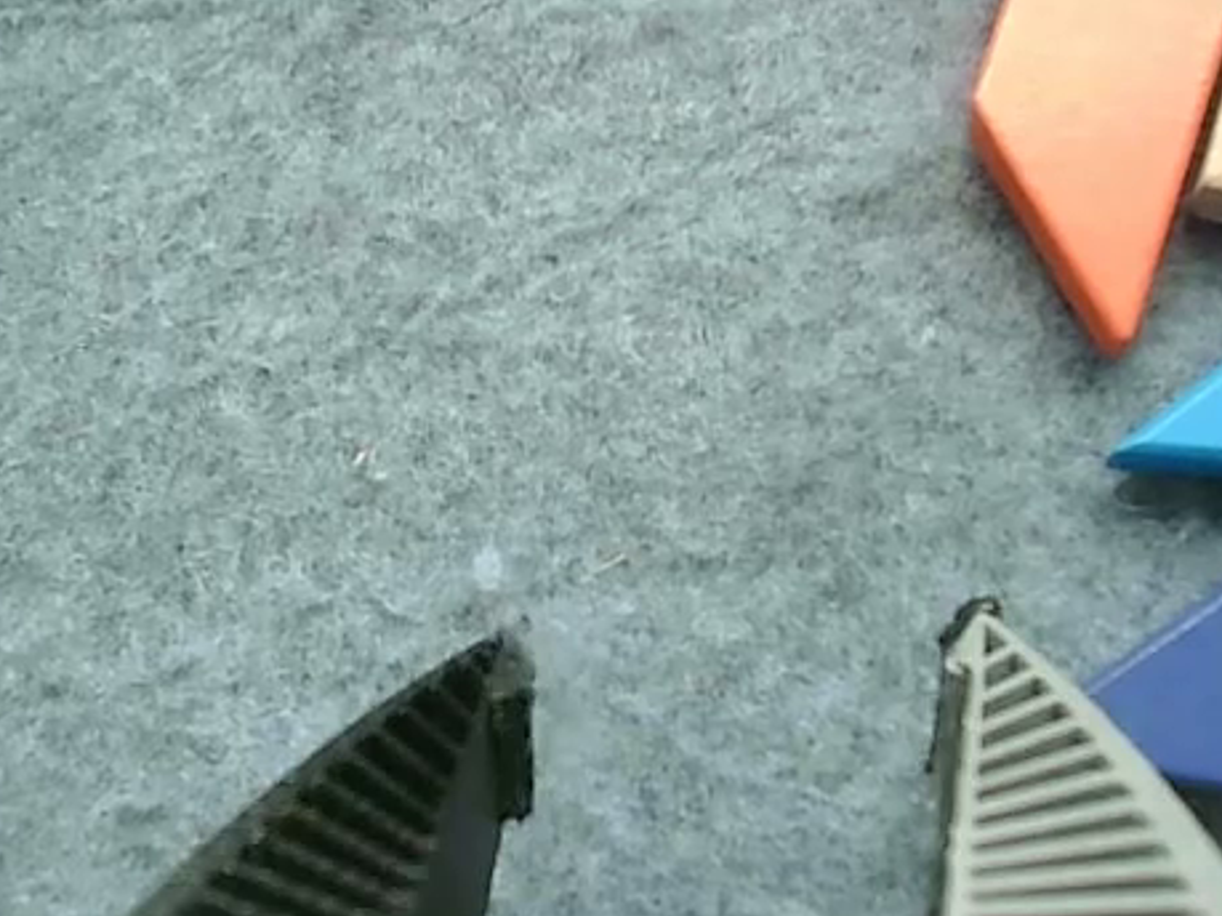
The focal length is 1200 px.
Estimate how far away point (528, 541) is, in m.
0.16
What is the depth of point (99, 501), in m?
0.18
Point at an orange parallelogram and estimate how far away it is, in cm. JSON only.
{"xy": [1111, 35], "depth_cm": 14.0}
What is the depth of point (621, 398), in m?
0.16
